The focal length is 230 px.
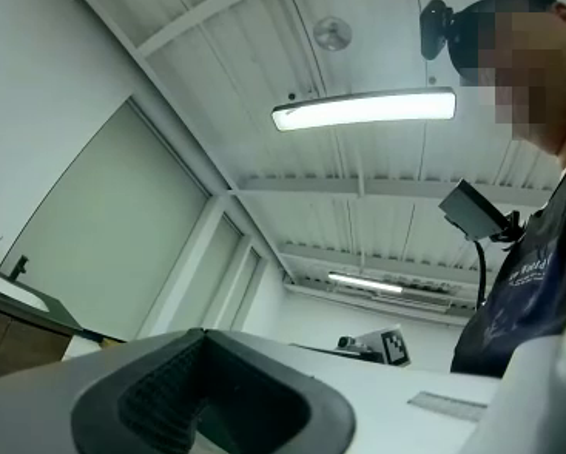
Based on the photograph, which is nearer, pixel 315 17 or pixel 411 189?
pixel 315 17

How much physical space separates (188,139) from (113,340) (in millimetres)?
2180

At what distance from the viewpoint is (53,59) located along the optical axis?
2.784 ft

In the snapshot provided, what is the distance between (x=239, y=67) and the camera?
5.236 feet

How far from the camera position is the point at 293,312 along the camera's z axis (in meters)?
5.17

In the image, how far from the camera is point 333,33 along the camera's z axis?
100.4 cm

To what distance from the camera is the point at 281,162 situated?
2.49m

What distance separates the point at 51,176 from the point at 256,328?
403.2cm

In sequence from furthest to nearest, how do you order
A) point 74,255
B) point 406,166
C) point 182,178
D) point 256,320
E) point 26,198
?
point 256,320 > point 182,178 > point 406,166 > point 74,255 > point 26,198

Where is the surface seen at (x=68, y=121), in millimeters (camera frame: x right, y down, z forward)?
(-1419, -763, 1061)

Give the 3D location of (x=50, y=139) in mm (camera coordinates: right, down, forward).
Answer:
(-1478, -600, 963)

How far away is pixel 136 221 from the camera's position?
6.089 ft

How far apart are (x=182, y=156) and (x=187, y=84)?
769 mm

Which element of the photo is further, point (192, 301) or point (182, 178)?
point (192, 301)

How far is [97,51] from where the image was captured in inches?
45.03

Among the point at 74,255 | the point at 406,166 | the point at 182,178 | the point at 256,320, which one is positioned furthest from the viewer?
the point at 256,320

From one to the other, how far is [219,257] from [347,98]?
8.329 ft

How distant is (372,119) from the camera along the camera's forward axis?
1.45m

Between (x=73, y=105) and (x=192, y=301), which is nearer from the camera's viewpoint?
(x=73, y=105)

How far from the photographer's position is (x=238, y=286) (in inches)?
147.12

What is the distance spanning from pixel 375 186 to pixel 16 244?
3.03 m

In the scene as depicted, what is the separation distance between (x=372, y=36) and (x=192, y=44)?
1.29m

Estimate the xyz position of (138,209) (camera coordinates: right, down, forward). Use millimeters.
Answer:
(-1321, -165, 1861)
